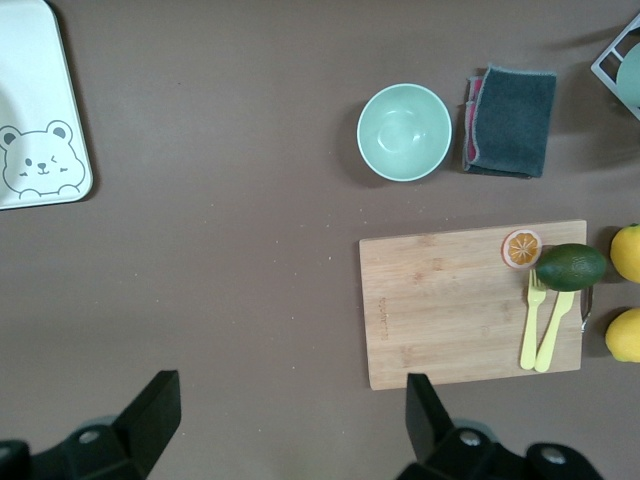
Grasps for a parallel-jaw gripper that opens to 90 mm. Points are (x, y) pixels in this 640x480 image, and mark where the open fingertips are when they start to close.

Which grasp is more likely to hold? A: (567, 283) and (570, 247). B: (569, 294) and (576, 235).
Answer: B

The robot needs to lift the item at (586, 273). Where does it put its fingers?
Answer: [[567, 294], [568, 236]]

